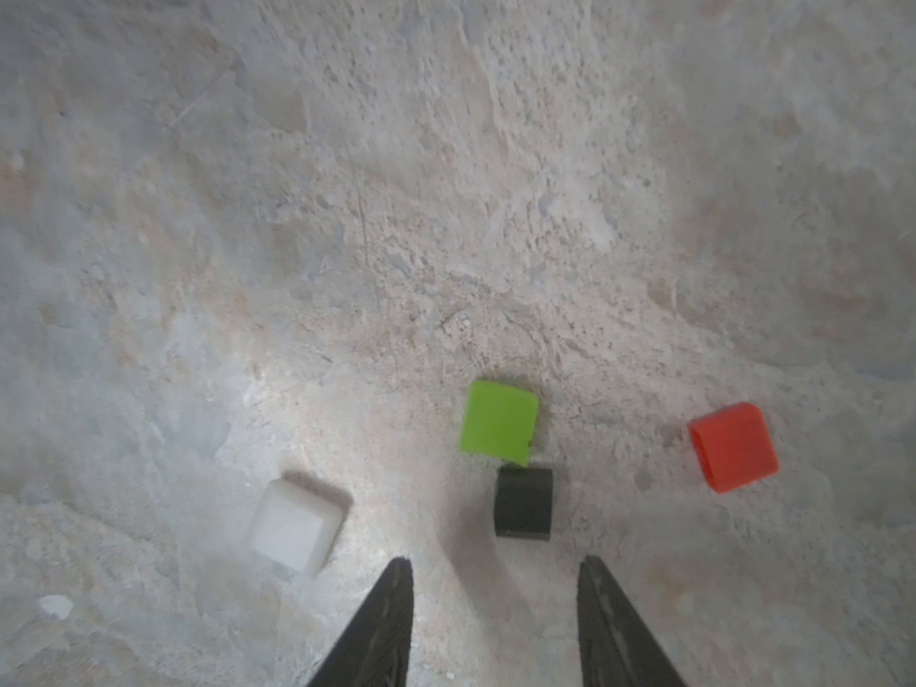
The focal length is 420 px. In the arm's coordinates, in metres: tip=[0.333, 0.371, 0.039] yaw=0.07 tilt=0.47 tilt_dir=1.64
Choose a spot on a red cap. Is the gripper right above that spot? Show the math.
Red cap: pixel (732, 445)
Going straight down, the gripper lands at: (496, 536)
Gap right in the picture ≈ 0.060 m
Gap up in the picture ≈ 0.026 m
Picture right, in the arm's axes = (cos(yaw), sin(yaw)) = (cos(0.07), sin(0.07)) = (0.998, 0.070)
Picture up, in the arm's axes = (-sin(yaw), cos(yaw)) = (-0.070, 0.998)
Move = gap right × picture right + gap up × picture up = 0.060 × (0.998, 0.070) + 0.026 × (-0.070, 0.998) = (0.058, 0.030) m
New position = tip + move = (0.333, 0.371) + (0.058, 0.030) = (0.391, 0.401) m
Distance to move = √(0.058² + 0.030²) = 0.065 m
Lined up (within 0.02 m)? 0.065 ≥ 0.02, so no
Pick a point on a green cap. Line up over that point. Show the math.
Green cap: pixel (500, 422)
Going straight down, the gripper lands at: (496, 536)
Gap right in the picture ≈ 0.001 m
Gap up in the picture ≈ 0.031 m
Picture right, in the arm's axes = (cos(yaw), sin(yaw)) = (cos(0.07), sin(0.07)) = (0.998, 0.070)
Picture up, in the arm's axes = (-sin(yaw), cos(yaw)) = (-0.070, 0.998)
Move = gap right × picture right + gap up × picture up = 0.001 × (0.998, 0.070) + 0.031 × (-0.070, 0.998) = (-0.001, 0.031) m
New position = tip + move = (0.333, 0.371) + (-0.001, 0.031) = (0.332, 0.402) m
Distance to move = √((-0.001)² + 0.031²) = 0.031 m
Lined up to begin with (within 0.02 m)? 0.031 ≥ 0.02, so no
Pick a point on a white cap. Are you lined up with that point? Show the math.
White cap: pixel (296, 533)
Going straight down, the gripper lands at: (496, 536)
Gap right in the picture ≈ -0.054 m
Gap up in the picture ≈ 0.002 m
Picture right, in the arm's axes = (cos(yaw), sin(yaw)) = (cos(0.07), sin(0.07)) = (0.998, 0.070)
Picture up, in the arm's axes = (-sin(yaw), cos(yaw)) = (-0.070, 0.998)
Move = gap right × picture right + gap up × picture up = -0.054 × (0.998, 0.070) + 0.002 × (-0.070, 0.998) = (-0.054, -0.002) m
New position = tip + move = (0.333, 0.371) + (-0.054, -0.002) = (0.279, 0.369) m
Distance to move = √((-0.054)² + (-0.002)²) = 0.054 m
Lined up (within 0.02 m)? 0.054 ≥ 0.02, so no
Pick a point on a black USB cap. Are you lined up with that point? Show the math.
Black USB cap: pixel (523, 501)
Going straight down, the gripper lands at: (496, 536)
Gap right in the picture ≈ 0.007 m
Gap up in the picture ≈ 0.013 m
Picture right, in the arm's axes = (cos(yaw), sin(yaw)) = (cos(0.07), sin(0.07)) = (0.998, 0.070)
Picture up, in the arm's axes = (-sin(yaw), cos(yaw)) = (-0.070, 0.998)
Move = gap right × picture right + gap up × picture up = 0.007 × (0.998, 0.070) + 0.013 × (-0.070, 0.998) = (0.006, 0.013) m
New position = tip + move = (0.333, 0.371) + (0.006, 0.013) = (0.339, 0.384) m
Distance to move = √(0.006² + 0.013²) = 0.014 m
Lined up (within 0.02 m)? 0.014 < 0.02, so yes
